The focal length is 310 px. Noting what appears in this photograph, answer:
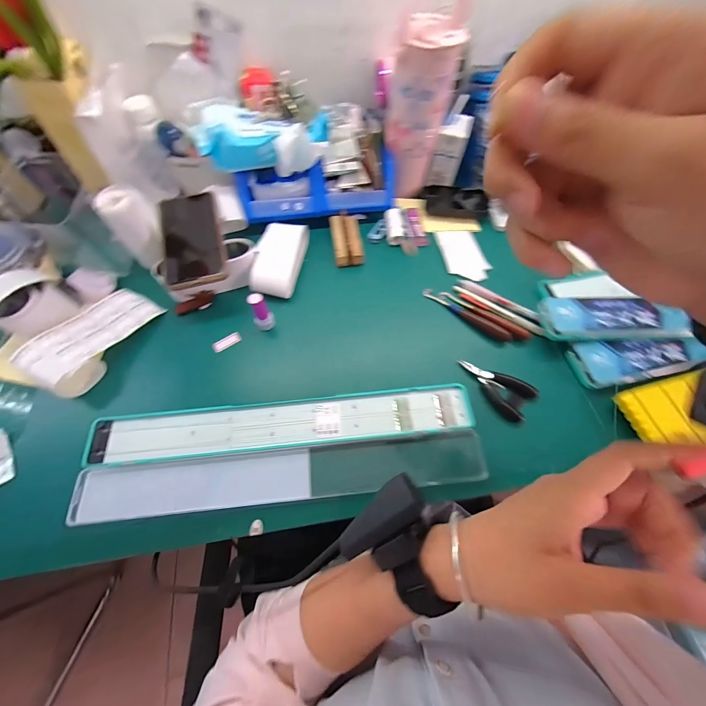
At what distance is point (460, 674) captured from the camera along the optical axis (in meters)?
0.21

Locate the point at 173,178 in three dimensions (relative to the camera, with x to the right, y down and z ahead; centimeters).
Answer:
(-28.8, -27.9, 49.1)

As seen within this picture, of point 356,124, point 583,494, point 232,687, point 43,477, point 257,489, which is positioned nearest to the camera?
point 583,494

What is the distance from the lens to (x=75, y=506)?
32.5 centimetres

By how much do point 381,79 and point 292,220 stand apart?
0.844 feet

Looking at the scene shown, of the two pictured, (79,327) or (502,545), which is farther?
(79,327)

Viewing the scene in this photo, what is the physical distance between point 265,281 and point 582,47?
376 millimetres

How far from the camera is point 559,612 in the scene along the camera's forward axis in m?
0.17

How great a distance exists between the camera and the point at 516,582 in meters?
0.18

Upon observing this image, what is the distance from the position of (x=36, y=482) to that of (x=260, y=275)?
0.36m

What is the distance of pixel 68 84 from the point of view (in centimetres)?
38.3

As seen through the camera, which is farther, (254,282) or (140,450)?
(254,282)

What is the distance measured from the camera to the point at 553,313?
0.40 metres

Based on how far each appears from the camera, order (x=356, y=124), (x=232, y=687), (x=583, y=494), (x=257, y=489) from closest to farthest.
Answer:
1. (x=583, y=494)
2. (x=232, y=687)
3. (x=257, y=489)
4. (x=356, y=124)

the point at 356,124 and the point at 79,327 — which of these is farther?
the point at 356,124

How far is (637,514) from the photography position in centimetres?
18.7

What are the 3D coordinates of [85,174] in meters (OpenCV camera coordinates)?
(-0.403, -0.269, 0.462)

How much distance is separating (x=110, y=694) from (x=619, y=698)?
1.38 m

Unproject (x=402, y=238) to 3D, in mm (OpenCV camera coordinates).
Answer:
(80, -185, 497)

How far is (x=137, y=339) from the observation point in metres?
0.41

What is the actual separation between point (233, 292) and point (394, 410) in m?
0.29

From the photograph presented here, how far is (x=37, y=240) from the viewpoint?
1.392 ft

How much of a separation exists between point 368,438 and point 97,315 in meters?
0.40
